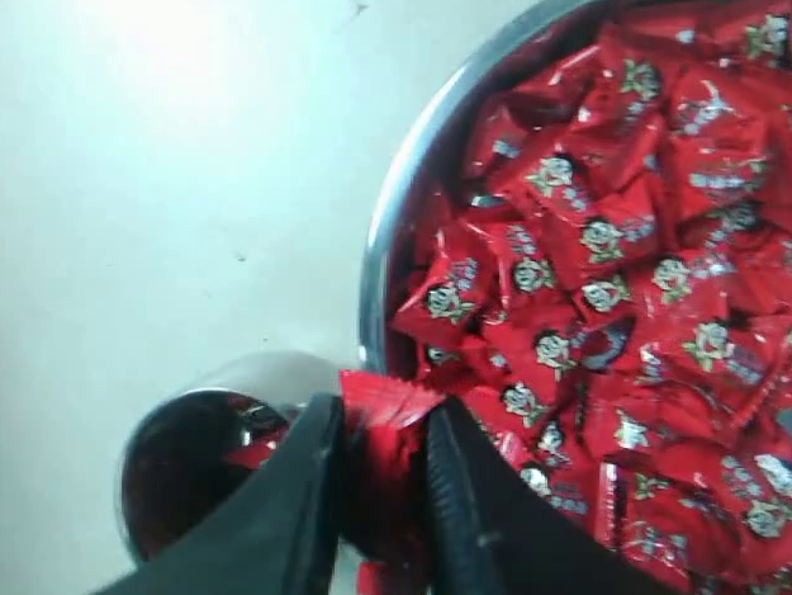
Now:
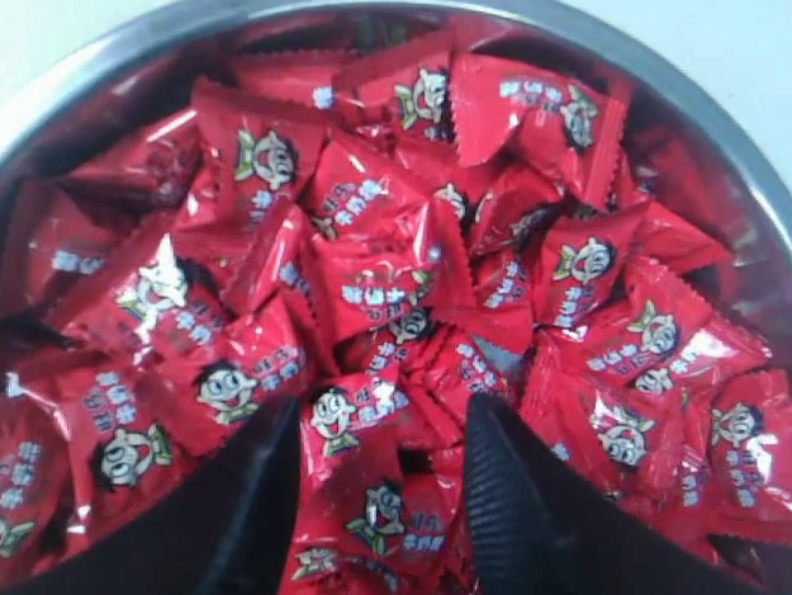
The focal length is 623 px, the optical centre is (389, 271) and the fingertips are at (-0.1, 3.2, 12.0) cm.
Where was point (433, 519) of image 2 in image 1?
[752, 358]
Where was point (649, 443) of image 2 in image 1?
out of view
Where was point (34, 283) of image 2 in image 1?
[482, 159]
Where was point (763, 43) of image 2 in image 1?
out of view
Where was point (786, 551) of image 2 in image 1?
out of view
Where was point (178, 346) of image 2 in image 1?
[564, 210]
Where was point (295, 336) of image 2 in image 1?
[652, 207]
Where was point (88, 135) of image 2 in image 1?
[520, 67]
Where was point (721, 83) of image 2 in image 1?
out of view
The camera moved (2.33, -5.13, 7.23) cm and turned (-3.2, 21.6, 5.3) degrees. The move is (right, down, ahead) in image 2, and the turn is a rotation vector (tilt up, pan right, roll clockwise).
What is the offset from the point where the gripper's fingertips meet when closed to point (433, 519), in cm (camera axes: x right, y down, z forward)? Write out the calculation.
Match in image 1: (752, 358)
Lens distortion: small
Corrected for the turn = (752, 358) rotated by (3.2, -21.6, -5.3) degrees = (487, 294)
Disparity in y = 294 - 519 = -225 px
Pixels from centre = 294 - 271 = 23 px
Depth = (focal length * move down - pixels from centre * move ahead) / disparity = (623 * (-5.13) - 23 * 7.23) / (-225) = (-3195.99 - 166.29) / (-225) = -3362.28 / (-225) = 14.9 cm
Right of the camera = (x - centre x) * depth / focal length = (433 - 389) * 14.9 / 623 = 1.1 cm
Down from the camera = (y - centre y) * depth / focal length = (519 - 271) * 14.9 / 623 = 5.9 cm
Offset = (right, down, depth) - fingertips = (1.1, 5.9, 14.9) - (-0.1, 3.2, 12.0) = (1.2, 2.7, 2.9) cm
Between the fingers? no
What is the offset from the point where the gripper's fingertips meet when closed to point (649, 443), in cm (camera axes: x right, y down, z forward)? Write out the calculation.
Match in image 1: out of view, so can't triangulate
Estimated depth ≈ 16.3 cm
Right of the camera = (x - centre x) * depth / focal length = (649 - 389) * 16.3 / 623 = 6.8 cm
Down from the camera = (y - centre y) * depth / focal length = (443 - 271) * 16.3 / 623 = 4.5 cm
Offset = (right, down, depth) - fingertips = (6.8, 4.5, 16.3) - (-0.1, 3.2, 12.0) = (6.9, 1.3, 4.3) cm
Between the fingers? no
